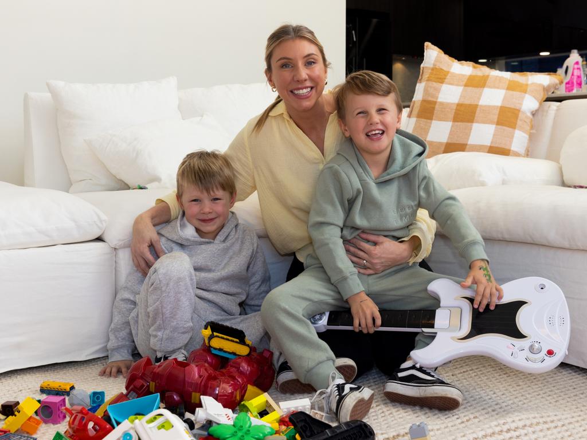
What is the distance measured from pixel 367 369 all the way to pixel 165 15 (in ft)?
6.10

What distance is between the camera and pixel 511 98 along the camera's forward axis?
2.05m

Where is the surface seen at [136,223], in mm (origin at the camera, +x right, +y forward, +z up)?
(-374, 1513, -9)

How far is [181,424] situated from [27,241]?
0.71 m

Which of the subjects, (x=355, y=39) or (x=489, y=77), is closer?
(x=489, y=77)

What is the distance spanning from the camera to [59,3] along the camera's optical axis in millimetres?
2391

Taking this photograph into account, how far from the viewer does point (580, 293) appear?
133 centimetres

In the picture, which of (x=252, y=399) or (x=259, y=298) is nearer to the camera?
(x=252, y=399)

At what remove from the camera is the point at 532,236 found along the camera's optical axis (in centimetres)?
139

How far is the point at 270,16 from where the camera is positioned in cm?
296

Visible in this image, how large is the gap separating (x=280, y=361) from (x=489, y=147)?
1.06m

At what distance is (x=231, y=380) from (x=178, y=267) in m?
0.31

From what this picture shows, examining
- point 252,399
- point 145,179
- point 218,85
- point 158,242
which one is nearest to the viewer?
point 252,399

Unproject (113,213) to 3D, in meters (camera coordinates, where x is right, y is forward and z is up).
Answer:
(-0.44, 1.57, 0.01)

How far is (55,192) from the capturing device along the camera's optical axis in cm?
154

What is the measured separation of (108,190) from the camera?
210 centimetres

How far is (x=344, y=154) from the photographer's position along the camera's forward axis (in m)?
1.42

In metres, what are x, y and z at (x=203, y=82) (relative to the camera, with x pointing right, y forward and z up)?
(-0.40, 2.81, 0.61)

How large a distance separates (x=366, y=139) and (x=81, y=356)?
835mm

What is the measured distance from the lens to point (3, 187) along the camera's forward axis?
1654 millimetres

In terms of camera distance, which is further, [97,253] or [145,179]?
[145,179]

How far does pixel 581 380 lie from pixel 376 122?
69cm

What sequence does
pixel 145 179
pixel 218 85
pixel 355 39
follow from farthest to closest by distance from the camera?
pixel 355 39 > pixel 218 85 > pixel 145 179
